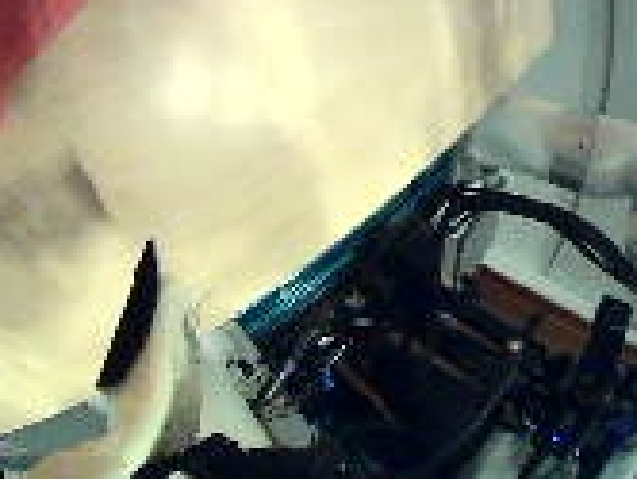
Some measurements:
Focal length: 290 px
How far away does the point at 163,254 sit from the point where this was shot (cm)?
12
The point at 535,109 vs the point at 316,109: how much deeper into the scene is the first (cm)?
15
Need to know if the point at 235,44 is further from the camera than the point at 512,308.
no
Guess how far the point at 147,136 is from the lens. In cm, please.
9
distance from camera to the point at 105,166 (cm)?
8
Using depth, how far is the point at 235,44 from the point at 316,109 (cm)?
5
